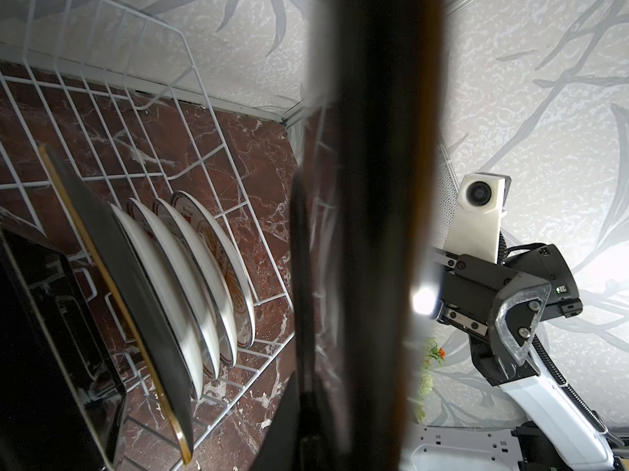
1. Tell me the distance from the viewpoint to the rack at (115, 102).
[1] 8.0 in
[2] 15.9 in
2
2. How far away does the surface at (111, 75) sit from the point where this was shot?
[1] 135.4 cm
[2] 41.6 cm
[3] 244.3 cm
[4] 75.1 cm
2
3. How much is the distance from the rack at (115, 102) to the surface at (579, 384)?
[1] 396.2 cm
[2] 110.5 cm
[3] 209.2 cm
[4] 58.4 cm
2
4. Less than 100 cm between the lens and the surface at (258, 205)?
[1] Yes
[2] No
1
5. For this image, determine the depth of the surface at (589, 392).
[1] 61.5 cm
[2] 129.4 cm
1
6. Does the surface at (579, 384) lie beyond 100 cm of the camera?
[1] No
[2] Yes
1
